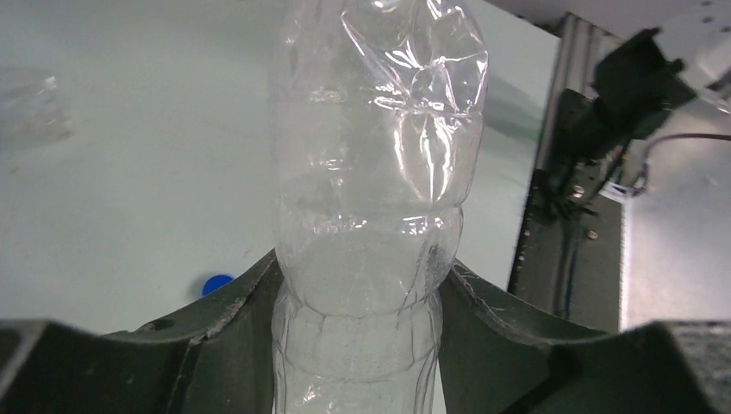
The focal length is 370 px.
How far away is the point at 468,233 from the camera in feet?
1.30

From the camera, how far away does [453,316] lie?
0.10 metres

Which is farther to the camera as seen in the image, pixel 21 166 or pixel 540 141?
pixel 540 141

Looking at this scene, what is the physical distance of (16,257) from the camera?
0.29 meters

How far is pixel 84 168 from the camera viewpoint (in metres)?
0.34

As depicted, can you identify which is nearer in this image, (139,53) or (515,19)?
(139,53)

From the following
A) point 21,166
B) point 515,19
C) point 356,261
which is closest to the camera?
point 356,261

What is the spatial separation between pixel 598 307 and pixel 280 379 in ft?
1.27

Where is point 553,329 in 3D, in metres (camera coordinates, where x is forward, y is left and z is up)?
(0.066, -0.033, -0.022)

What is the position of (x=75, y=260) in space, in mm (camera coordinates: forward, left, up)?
(299, 239, -43)

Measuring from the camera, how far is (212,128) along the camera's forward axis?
0.38 meters

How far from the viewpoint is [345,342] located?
0.09m

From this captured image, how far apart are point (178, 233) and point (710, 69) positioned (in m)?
0.50

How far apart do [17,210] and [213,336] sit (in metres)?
0.36

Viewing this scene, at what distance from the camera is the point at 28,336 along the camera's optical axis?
0.114 feet

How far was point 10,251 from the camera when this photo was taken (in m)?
0.29

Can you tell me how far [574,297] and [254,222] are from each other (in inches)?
13.16
